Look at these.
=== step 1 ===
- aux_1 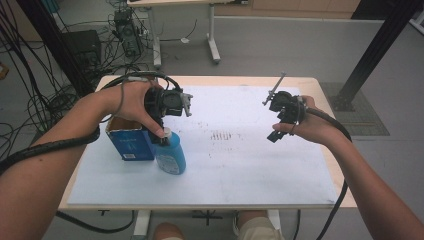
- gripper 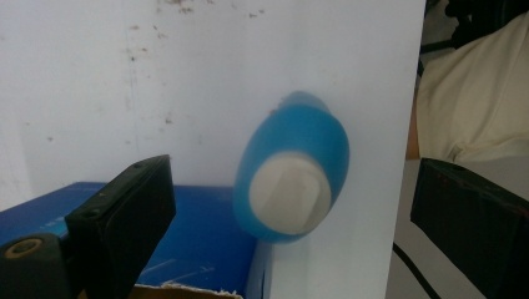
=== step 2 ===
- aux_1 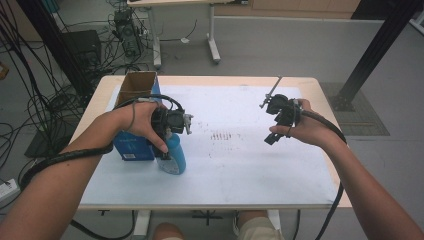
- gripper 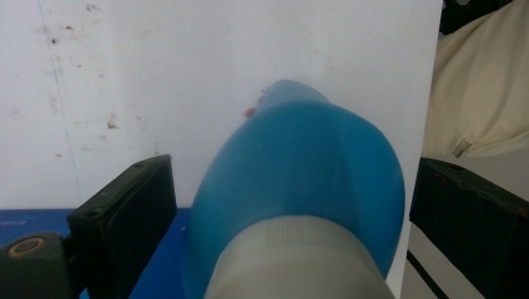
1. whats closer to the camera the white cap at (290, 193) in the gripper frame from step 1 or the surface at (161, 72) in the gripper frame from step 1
The white cap at (290, 193) in the gripper frame from step 1, by the look of it.
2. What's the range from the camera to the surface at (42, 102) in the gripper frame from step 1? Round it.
Looks like 12 inches.
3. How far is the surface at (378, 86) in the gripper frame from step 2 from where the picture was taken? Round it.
It's 8 inches away.
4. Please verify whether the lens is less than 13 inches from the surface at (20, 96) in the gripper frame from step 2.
yes
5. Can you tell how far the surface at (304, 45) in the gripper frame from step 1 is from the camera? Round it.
It's about 10 inches away.
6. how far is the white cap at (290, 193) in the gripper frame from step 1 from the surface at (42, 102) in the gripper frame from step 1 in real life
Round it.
The distance is about 13 inches.
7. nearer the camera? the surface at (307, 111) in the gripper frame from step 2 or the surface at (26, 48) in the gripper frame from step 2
The surface at (307, 111) in the gripper frame from step 2 is nearer the lens.
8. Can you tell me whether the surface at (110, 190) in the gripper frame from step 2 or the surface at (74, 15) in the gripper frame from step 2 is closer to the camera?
The surface at (110, 190) in the gripper frame from step 2, I think.
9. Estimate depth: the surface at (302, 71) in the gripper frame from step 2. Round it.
I'd estimate 8 inches.
